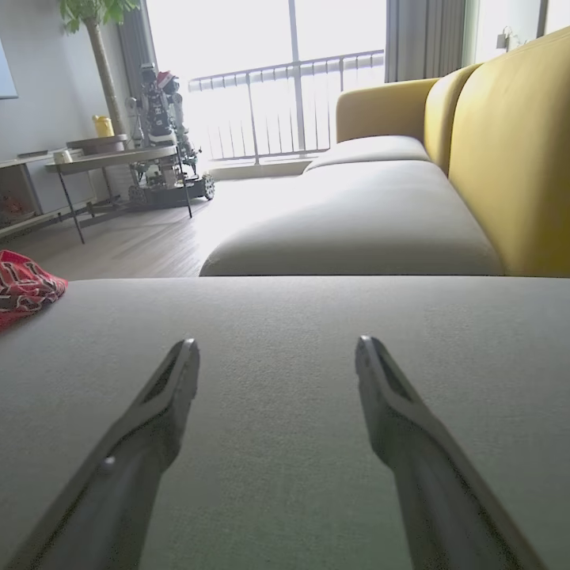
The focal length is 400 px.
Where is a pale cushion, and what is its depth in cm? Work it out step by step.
Location: (350, 151)
Opposite edges: (321, 155), (423, 146)
Apparent size = √((423 − 321)² + (155 − 146)²) = 102 px
Actual size ≈ 46.5 cm
Depth = focal length × actual size ÷ apparent size = 400 × 46.5 ÷ 102 = 182.4 cm
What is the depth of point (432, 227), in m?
0.728
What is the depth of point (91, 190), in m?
2.670
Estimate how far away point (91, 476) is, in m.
0.065
